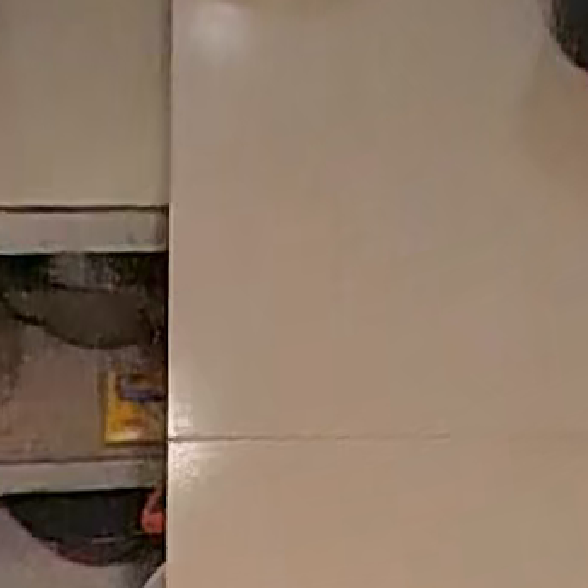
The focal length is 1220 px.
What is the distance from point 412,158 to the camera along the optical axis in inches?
58.50

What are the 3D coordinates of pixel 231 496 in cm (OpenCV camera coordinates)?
(-3.9, 12.5, 75.0)

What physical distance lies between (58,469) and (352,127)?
1.718ft

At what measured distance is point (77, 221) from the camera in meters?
1.035

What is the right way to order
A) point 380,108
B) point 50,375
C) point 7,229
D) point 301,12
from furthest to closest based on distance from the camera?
point 380,108, point 50,375, point 301,12, point 7,229

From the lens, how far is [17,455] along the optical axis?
1.281m

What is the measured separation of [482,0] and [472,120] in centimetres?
16.9

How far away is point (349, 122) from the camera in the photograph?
57.23 inches

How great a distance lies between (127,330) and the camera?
1.274 m

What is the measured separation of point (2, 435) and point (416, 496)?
0.646 m

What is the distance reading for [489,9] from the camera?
48.50 inches

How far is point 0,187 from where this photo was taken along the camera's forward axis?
102.1 centimetres

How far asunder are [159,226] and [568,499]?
461mm

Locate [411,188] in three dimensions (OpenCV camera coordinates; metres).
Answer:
(0.147, -0.131, 1.552)

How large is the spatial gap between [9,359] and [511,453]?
69.1 centimetres

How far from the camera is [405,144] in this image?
4.824ft

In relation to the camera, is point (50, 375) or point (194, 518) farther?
point (50, 375)

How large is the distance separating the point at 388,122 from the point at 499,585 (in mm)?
770

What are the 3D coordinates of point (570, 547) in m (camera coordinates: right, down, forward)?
(0.171, 0.157, 0.744)

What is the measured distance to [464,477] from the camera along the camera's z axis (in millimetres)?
747

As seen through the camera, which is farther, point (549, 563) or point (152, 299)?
point (152, 299)

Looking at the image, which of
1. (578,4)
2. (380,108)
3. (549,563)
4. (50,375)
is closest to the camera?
(549,563)
